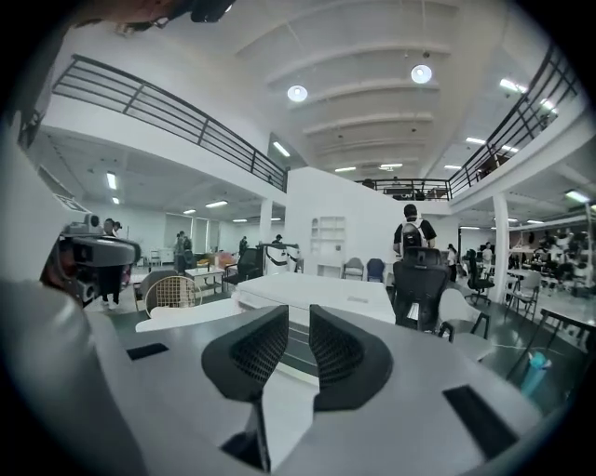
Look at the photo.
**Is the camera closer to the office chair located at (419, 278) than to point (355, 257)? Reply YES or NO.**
YES

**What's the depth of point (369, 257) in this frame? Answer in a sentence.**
The estimated depth of point (369, 257) from the camera is 3.42 meters.

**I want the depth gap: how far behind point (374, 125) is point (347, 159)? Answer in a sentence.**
Point (347, 159) is farther from the camera than point (374, 125) by 2.70 meters.

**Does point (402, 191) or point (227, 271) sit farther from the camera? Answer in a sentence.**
Measured from the camera, the farther of point (402, 191) and point (227, 271) is point (402, 191).

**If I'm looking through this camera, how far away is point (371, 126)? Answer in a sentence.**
Along the camera's viewing axis, point (371, 126) is 4.55 meters out.

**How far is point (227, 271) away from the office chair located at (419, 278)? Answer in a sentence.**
A straight line from point (227, 271) to the office chair located at (419, 278) would be 3.01 meters long.

